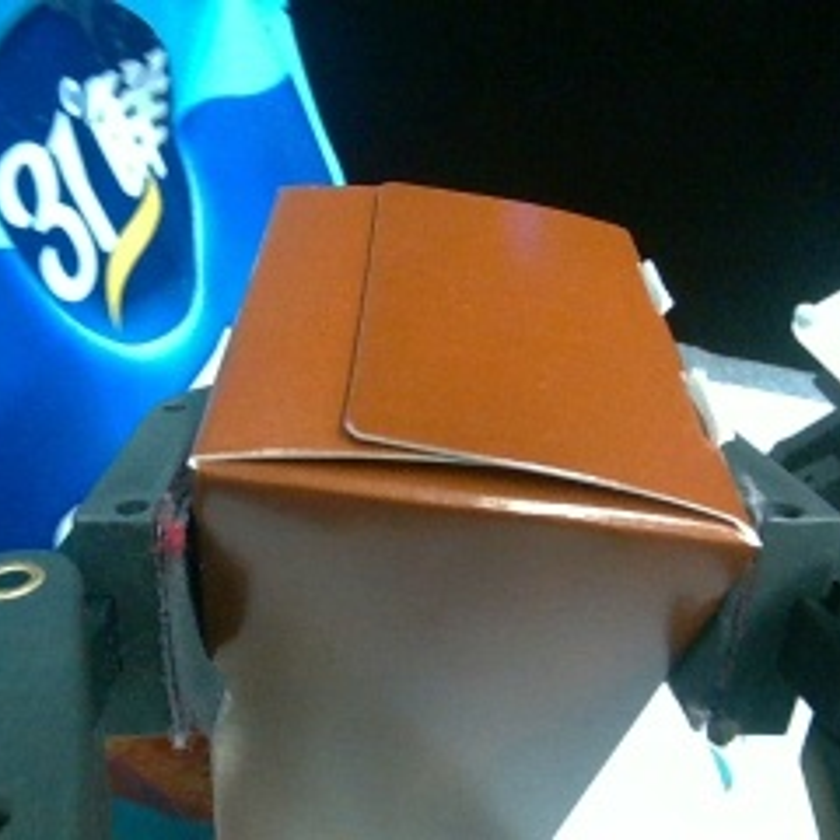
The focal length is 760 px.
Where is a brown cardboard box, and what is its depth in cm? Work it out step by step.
Location: (477, 533)
Endpoints: (197, 512), (740, 512)
Size in pixels = 740 - 197 = 543 px
Physical size ≈ 5.3 cm
Depth = focal length * physical size / size in pixels = 760 * 5.3 / 543 = 7.4 cm
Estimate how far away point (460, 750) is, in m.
0.096
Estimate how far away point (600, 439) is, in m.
0.079
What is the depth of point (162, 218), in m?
0.158
